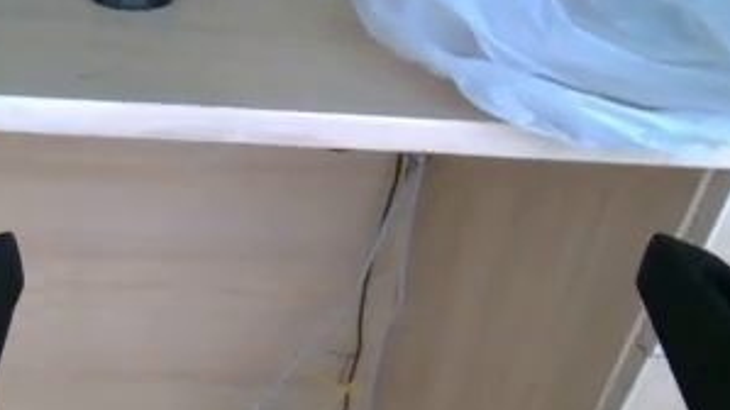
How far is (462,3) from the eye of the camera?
38.9 cm

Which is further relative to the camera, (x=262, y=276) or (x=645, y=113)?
(x=262, y=276)

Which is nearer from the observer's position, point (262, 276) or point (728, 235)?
point (728, 235)

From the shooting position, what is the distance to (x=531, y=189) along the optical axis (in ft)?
2.154

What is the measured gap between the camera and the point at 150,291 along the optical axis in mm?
952

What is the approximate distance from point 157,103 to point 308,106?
0.234 feet

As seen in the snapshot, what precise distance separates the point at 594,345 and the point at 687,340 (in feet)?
1.513

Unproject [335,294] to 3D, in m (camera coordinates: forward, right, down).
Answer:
(0.994, -0.039, 0.112)

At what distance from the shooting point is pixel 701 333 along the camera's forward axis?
0.118 meters

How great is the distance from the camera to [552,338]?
2.032ft

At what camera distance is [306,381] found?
106.5cm

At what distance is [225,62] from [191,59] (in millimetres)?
18

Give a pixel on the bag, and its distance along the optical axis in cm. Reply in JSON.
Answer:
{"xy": [645, 18], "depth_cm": 36.2}

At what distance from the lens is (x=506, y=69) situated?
1.230 feet

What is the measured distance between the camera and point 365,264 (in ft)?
3.209

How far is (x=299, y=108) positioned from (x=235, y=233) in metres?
0.561

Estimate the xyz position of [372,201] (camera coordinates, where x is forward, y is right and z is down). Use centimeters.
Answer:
(93.4, 0.5, -0.1)

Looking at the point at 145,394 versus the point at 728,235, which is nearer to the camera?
the point at 728,235
